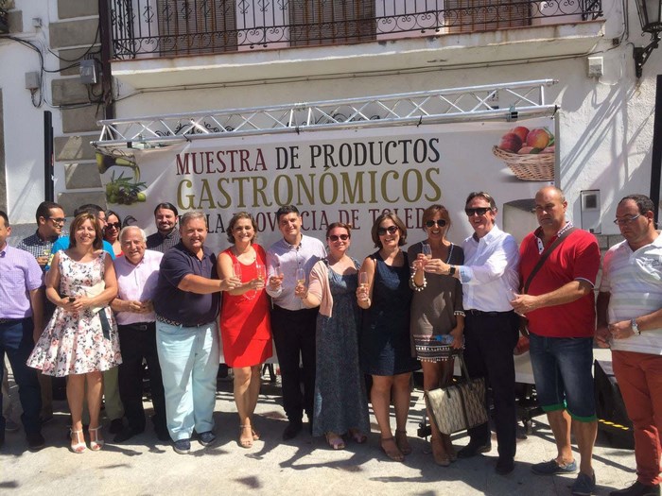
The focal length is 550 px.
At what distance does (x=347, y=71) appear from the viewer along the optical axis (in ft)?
24.6

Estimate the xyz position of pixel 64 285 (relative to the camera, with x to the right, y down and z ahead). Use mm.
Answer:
(-1881, 267, 3900)

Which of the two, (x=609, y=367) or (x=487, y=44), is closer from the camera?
(x=609, y=367)

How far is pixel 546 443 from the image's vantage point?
156 inches

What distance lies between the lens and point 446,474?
3.50 meters

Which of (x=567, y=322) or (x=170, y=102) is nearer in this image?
(x=567, y=322)

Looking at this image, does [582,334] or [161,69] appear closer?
[582,334]

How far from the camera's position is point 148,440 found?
4.18 metres

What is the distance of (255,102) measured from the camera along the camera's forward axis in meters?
7.84

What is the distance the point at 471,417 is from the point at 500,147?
2071 mm

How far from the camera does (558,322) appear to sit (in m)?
3.15

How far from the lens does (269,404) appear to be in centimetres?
490

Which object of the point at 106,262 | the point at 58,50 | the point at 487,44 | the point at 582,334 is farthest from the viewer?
the point at 58,50

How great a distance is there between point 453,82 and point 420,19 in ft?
3.31

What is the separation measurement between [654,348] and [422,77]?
5.37 m

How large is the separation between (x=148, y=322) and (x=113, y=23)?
5636 mm

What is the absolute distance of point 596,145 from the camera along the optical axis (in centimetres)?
720

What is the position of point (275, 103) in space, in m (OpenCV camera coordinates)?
(-0.79, -2.06, 7.85)

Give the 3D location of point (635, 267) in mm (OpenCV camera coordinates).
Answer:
(1632, 107, 2963)

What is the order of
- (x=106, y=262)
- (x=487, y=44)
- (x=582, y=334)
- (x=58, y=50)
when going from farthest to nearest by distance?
(x=58, y=50)
(x=487, y=44)
(x=106, y=262)
(x=582, y=334)

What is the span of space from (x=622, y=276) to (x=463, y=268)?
85cm

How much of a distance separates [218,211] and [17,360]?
1.96 metres

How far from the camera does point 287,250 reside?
4.09 metres
